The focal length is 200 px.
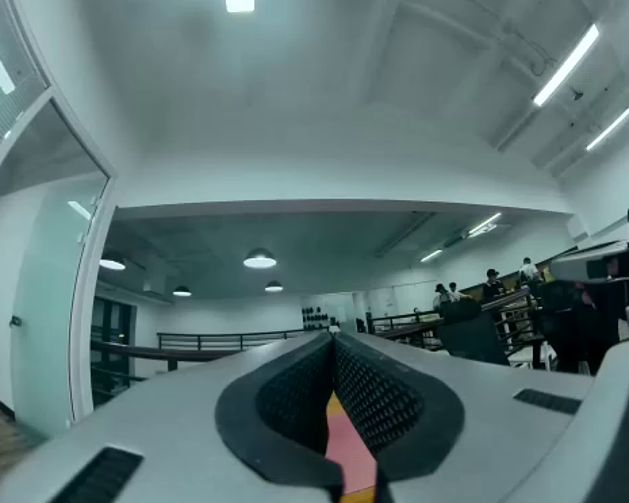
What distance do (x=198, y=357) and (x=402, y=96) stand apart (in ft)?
12.388

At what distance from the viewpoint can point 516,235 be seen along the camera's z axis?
4.440 m

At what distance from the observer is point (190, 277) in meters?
5.869

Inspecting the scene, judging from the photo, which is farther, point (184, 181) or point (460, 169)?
point (460, 169)

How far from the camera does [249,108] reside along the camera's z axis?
213.3 cm

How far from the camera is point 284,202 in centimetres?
178.0

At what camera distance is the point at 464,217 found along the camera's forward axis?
4.921 metres

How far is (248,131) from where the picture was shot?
6.608 feet

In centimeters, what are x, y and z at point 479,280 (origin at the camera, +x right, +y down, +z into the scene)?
(506.1, 100.3, 519.1)

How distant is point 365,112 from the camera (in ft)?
7.820

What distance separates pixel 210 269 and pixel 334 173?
219.18 inches

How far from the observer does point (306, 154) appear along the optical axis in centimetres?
199.0

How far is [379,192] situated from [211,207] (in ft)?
5.250

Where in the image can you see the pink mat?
(351, 448)

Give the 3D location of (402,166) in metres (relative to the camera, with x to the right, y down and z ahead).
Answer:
(1.014, -0.975, 2.106)

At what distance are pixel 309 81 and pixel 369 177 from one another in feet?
5.020

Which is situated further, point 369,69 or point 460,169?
point 460,169

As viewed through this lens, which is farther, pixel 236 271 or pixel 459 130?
pixel 236 271
